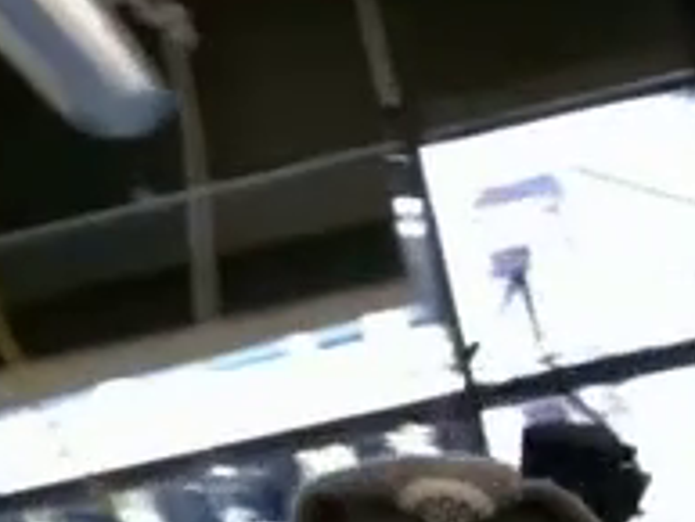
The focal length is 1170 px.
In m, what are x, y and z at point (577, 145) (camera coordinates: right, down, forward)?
(0.540, -0.268, 2.801)

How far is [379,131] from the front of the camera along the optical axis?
2832 mm

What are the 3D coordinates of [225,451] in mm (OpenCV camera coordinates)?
(-289, 448, 2701)

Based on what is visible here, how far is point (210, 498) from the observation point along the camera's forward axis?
268.2cm

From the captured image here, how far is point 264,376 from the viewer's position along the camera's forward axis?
2.733 m

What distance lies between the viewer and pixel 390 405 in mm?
2702

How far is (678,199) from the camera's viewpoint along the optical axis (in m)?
2.765

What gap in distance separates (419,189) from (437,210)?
0.223 ft

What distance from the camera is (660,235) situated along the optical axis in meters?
2.750

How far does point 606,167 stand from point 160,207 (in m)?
1.066

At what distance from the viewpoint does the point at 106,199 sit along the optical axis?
111.40 inches

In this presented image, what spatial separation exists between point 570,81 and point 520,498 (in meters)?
2.801

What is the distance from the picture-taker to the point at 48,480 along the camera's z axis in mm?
2703

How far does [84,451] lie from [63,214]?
0.579 meters

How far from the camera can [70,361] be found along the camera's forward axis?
2764 mm

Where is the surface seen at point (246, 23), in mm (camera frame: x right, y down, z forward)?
(-253, -582, 2915)

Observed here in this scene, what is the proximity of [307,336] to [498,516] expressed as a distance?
265.8 cm

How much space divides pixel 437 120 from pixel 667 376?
802 mm
